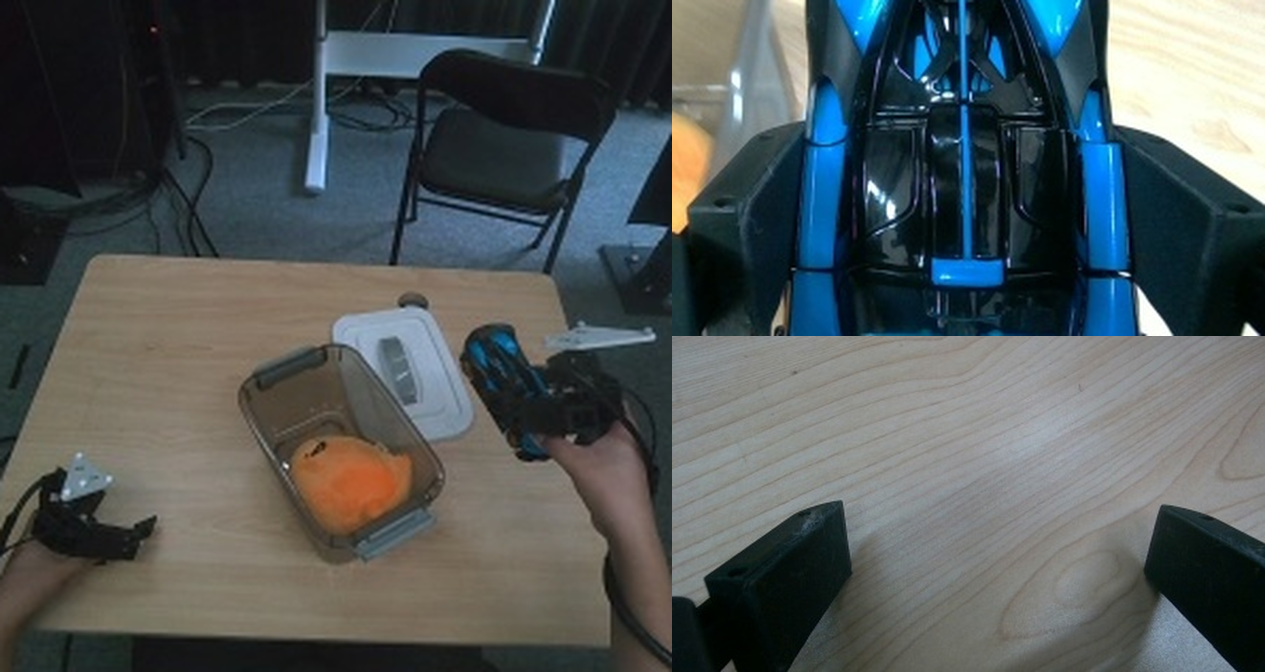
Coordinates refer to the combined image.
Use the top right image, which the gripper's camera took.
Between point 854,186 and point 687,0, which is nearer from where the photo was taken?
point 854,186

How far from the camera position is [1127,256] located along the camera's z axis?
8.9cm

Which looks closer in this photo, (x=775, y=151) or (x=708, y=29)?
(x=775, y=151)

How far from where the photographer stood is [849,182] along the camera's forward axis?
0.09 m

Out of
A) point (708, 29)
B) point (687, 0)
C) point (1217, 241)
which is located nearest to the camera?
point (1217, 241)

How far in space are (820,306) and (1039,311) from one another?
3.9cm

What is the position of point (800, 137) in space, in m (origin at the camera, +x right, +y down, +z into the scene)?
(-0.032, -0.006, 0.085)

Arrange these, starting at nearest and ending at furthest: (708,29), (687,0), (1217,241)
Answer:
1. (1217,241)
2. (687,0)
3. (708,29)

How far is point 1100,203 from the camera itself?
8.9 centimetres

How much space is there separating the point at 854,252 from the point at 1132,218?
5.2cm

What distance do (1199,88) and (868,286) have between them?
0.35m

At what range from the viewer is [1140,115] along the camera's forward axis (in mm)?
351

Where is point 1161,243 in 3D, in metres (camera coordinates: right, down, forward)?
(0.032, 0.012, 0.082)

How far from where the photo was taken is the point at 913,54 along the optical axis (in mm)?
91

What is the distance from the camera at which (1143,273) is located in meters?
0.09

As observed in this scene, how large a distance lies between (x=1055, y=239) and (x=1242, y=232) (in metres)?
0.03

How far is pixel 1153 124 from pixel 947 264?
0.30 meters

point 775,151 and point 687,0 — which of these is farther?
point 687,0

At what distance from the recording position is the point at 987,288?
86 mm

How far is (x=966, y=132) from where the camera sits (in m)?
0.09

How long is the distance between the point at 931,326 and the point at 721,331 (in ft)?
0.12

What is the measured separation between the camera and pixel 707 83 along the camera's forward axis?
0.34m

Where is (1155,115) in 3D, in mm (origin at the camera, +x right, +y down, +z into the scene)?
(133, -38, 352)
